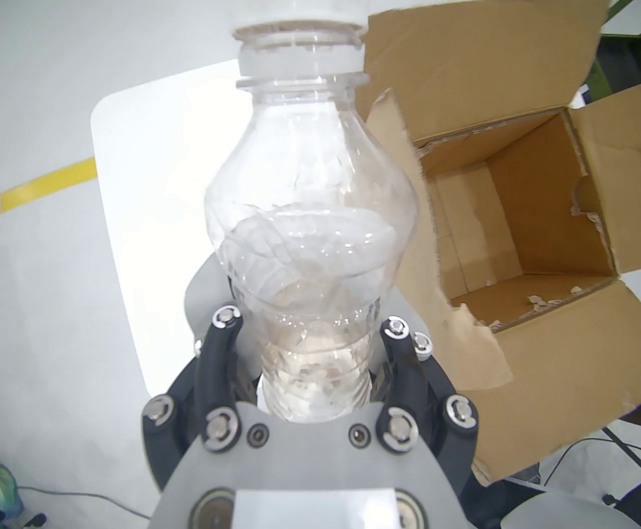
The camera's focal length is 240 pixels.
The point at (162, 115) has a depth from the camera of 16 inches.
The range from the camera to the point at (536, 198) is 14 inches.
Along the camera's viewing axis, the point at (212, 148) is 16 inches out.
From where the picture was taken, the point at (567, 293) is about 11 inches away.
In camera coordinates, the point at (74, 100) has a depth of 39 inches.
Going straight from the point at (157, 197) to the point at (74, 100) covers 47 inches.
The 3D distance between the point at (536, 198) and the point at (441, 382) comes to 17 inches.
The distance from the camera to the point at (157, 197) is 16 inches.
